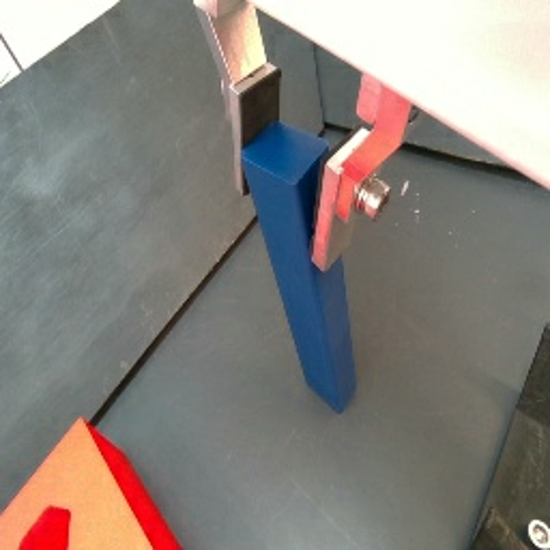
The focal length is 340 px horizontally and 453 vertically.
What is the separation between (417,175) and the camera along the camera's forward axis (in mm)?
318

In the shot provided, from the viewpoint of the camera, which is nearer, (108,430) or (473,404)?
(473,404)

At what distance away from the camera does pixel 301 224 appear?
5.29 inches

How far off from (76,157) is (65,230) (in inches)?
1.97

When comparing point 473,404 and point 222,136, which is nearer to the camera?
point 473,404

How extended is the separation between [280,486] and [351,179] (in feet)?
0.53

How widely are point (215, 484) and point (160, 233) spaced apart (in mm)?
173

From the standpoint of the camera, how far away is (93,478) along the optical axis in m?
0.20

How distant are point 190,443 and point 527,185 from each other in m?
0.31

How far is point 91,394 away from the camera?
0.908 ft

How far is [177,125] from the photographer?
1.077 ft

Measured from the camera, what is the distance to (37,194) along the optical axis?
27.9 cm

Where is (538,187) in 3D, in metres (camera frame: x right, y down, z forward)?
(0.218, -0.054, 0.270)

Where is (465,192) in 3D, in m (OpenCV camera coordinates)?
(0.171, -0.056, 0.290)

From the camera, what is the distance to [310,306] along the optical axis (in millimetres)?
164

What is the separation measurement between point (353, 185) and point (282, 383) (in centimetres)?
16.1

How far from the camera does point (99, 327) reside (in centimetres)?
28.5

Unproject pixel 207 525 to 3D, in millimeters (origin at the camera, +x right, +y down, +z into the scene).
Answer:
(-39, 120, 215)

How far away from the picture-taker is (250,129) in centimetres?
14.2

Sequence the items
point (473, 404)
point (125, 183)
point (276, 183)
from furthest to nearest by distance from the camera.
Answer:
point (125, 183), point (473, 404), point (276, 183)

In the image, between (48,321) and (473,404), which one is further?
(48,321)

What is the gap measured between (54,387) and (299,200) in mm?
247

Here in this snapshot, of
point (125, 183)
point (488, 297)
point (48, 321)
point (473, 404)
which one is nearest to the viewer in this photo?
point (473, 404)
